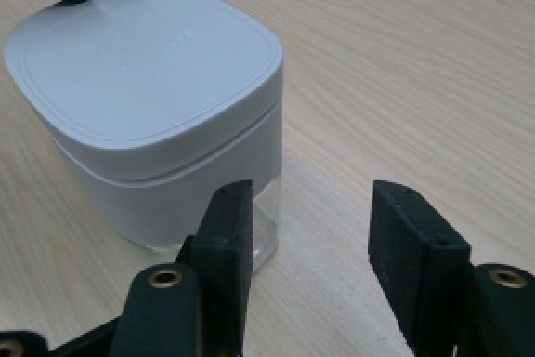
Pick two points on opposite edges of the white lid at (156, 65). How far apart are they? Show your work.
Physical span ≈ 7.3 cm
Opposite edges: (45, 121), (251, 18)
Span in the image = √((251 - 45)² + (121 - 18)²) = 230 px
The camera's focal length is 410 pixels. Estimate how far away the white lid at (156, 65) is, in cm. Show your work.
Distance = focal length × physical span / span in the image = 410 × 7.3 / 230 = 13.0 cm
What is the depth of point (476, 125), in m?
0.27
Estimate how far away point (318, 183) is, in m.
0.24
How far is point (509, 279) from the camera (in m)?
0.07
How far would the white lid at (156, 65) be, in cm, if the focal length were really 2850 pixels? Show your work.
Distance = focal length × physical span / span in the image = 2850 × 7.3 / 230 = 90.5 cm
